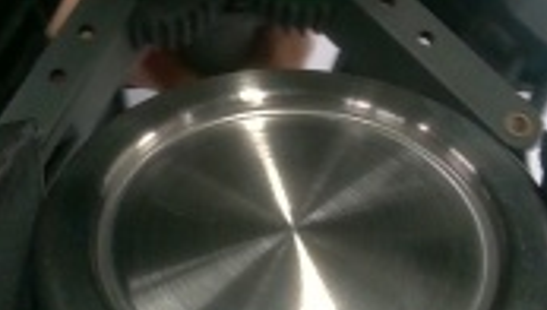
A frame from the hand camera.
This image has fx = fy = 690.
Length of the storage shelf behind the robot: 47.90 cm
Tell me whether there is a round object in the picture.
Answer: Yes, there is a round object in the picture.
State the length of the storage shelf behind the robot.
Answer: The storage shelf behind the robot is 47.90 cm long.
For this image, determine the depth of the spot at pixel (352, 128). Roughly is fine.
Answer: 92 mm
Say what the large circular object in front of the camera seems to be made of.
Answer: It seems to be made of brushed metal, possibly stainless steel.
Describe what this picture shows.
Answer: A shiny, round, dish-like object with a raised rim fills the lower part of the view, with dark gripper arms with holes and gear-like teeth above it.
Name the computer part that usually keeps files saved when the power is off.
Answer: The storage drive (SSD or hard disk)
How far is the spot at pixel (317, 156) from the lid at pixel (295, 251)? Roughly is fine.
Answer: 14 mm
Which of the lid at pixel (295, 251) and the spot at pixel (67, 61) is the camera farther from?
Answer: the spot at pixel (67, 61)
Which is nearest the camera out of the spot at pixel (317, 156) and the spot at pixel (393, 30)?
Answer: the spot at pixel (317, 156)
